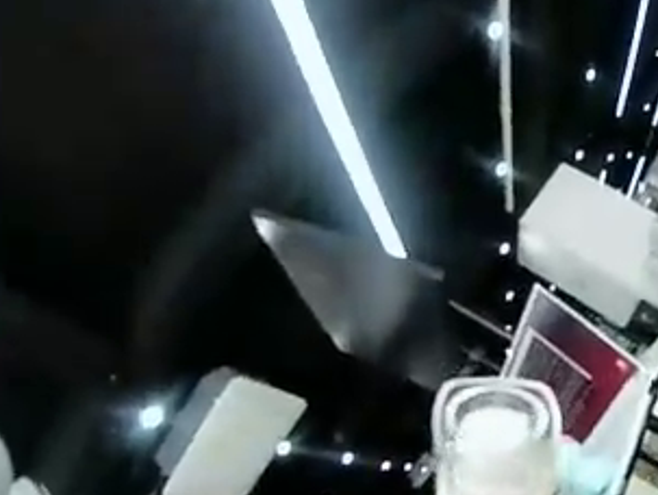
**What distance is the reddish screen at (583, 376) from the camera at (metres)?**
0.655

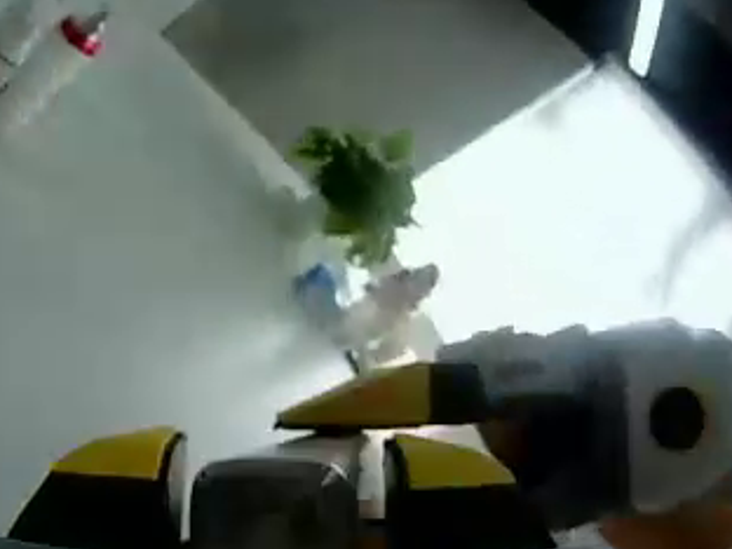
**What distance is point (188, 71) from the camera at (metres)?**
1.196

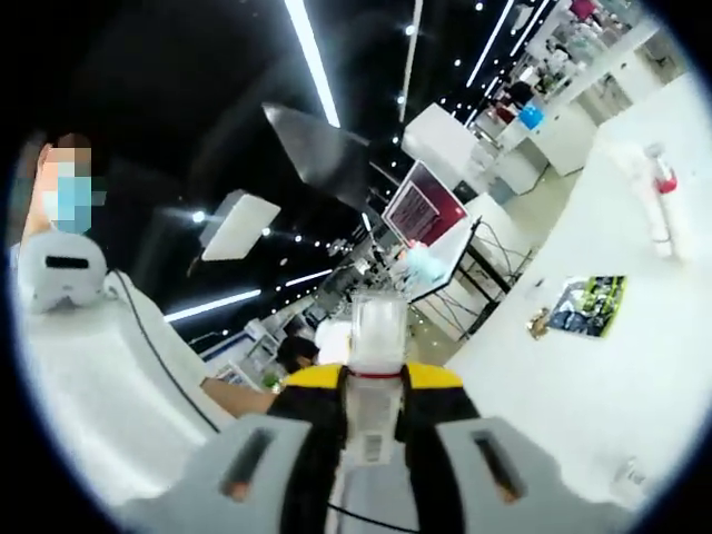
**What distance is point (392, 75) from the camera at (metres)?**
2.724

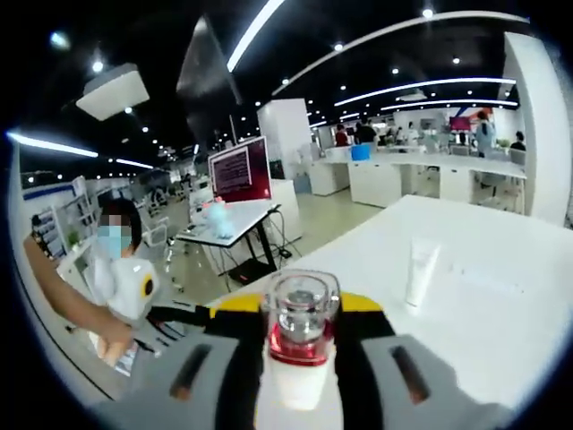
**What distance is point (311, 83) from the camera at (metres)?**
3.809

